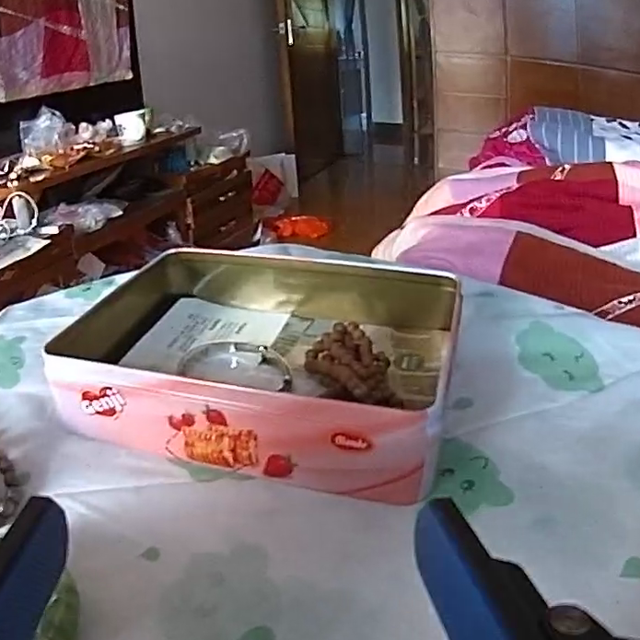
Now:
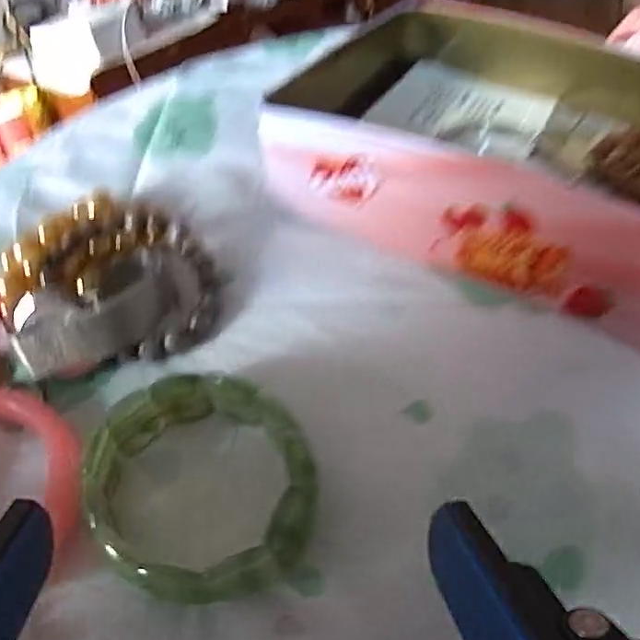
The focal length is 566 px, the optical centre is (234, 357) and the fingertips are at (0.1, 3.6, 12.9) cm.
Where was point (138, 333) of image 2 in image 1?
out of view
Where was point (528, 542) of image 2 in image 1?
[229, 627]
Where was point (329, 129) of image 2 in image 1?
[90, 368]
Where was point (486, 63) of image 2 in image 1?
[234, 293]
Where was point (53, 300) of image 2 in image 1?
out of view
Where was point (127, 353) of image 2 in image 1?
out of view
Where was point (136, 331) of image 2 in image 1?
out of view
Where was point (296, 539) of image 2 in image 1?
[65, 633]
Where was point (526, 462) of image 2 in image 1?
[229, 577]
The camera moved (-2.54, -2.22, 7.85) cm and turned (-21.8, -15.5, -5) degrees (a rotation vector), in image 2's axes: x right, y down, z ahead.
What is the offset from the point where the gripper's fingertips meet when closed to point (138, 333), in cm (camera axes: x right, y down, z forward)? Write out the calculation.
In image 1: out of view, so can't triangulate
Depth ≈ 17.0 cm
Right of the camera = (x - centre x) × depth / focal length = (138 - 234) × 17.0 / 566 = -2.9 cm
Down from the camera = (y - centre y) × depth / focal length = (333 - 357) × 17.0 / 566 = -0.7 cm
From the fingertips = (right, down, depth) - fingertips = (-2.9, -0.7, 17.0) - (0.1, 3.6, 12.9) = (-3.0, -4.3, 4.1) cm
If I closed now, would that point be between the fingertips? no
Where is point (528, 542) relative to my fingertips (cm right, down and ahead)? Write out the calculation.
In image 1: (229, 627)
Lens distortion: too large to triangulate
Depth ≈ 11.6 cm
Right of the camera ≈ 7.0 cm
Down from the camera ≈ 4.4 cm
From the fingertips = (right, down, depth) - fingertips = (7.0, 4.4, 11.6) - (0.1, 3.6, 12.9) = (6.9, 0.8, -1.3) cm
If I closed now, would that point be between the fingertips? no
